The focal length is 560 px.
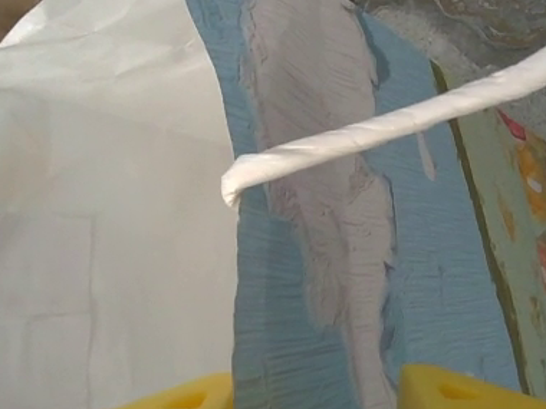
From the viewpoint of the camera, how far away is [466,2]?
35.2cm

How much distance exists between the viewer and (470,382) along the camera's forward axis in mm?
81

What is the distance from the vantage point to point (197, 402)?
0.269 ft

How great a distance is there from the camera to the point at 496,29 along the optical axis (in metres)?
0.335
